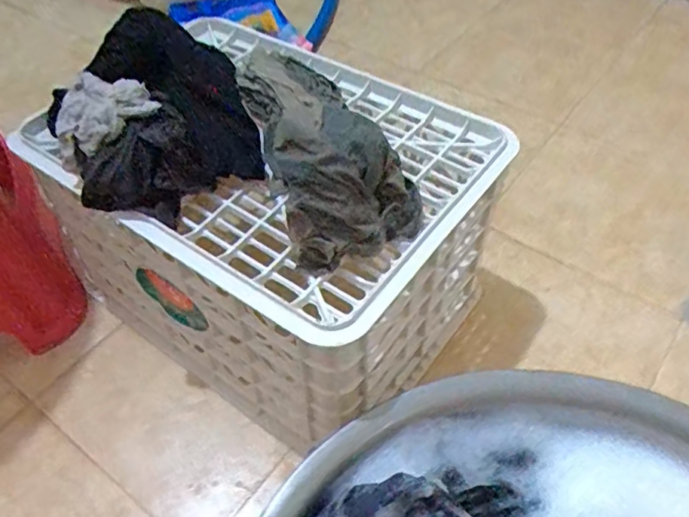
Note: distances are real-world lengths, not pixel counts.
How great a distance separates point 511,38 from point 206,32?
2.379ft

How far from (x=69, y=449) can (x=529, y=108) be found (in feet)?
3.046

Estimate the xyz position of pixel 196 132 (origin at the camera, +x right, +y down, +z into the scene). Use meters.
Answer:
(-0.138, -0.118, 0.532)

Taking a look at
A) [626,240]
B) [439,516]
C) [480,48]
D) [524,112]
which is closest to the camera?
[439,516]

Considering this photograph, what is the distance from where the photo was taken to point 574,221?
89.4 cm

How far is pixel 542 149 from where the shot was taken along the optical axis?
0.995 meters

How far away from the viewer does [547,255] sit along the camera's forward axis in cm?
84.0

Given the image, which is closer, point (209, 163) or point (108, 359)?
point (209, 163)

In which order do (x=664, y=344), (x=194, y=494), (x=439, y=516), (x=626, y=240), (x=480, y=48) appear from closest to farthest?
(x=439, y=516) → (x=194, y=494) → (x=664, y=344) → (x=626, y=240) → (x=480, y=48)

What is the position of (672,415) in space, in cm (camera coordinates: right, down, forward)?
(29.7, 14.3, 52.8)

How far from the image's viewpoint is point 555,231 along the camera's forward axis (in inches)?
34.43

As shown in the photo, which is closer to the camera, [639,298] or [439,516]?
[439,516]

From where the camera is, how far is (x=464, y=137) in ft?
2.075

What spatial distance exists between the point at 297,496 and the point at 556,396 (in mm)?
257

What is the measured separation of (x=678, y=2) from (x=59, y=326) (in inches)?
57.37

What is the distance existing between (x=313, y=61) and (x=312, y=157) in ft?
0.889

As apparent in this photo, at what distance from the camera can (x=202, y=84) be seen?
0.619 metres

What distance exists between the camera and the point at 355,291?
498 mm

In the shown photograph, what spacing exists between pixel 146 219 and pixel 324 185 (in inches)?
7.79

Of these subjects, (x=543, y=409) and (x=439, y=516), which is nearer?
(x=439, y=516)

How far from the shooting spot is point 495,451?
53.2 cm

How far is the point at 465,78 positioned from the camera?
3.667 ft

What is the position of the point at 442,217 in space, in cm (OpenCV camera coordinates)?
(8.9, -3.7, 53.1)
